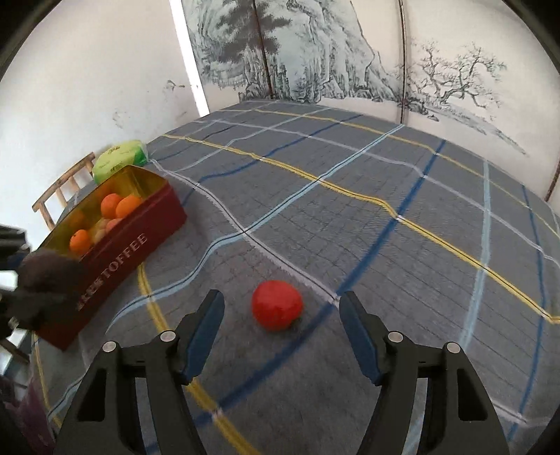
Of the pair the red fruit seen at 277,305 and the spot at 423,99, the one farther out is the spot at 423,99.
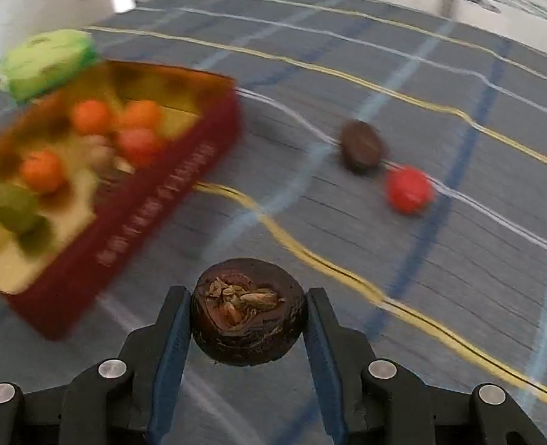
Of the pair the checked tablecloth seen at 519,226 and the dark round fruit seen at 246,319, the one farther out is the checked tablecloth.
